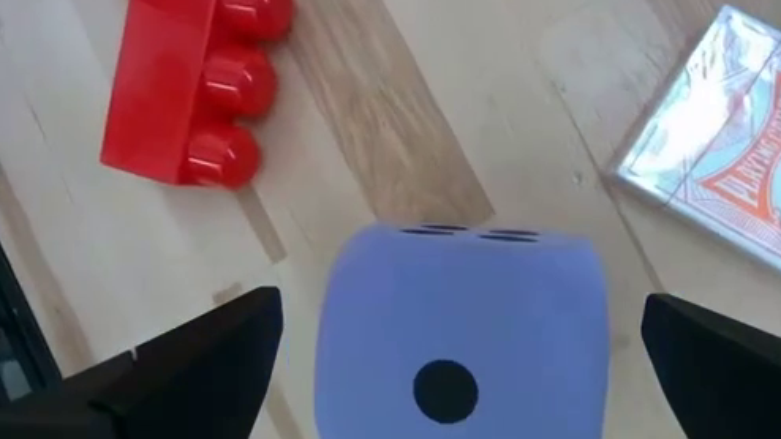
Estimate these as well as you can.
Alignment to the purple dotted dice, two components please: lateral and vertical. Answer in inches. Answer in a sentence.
Shift 0.0 in left and 0.9 in down.
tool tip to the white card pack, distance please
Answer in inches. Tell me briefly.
Approximately 5.0 in.
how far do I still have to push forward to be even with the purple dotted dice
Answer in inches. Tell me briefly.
Estimated 0.6 in.
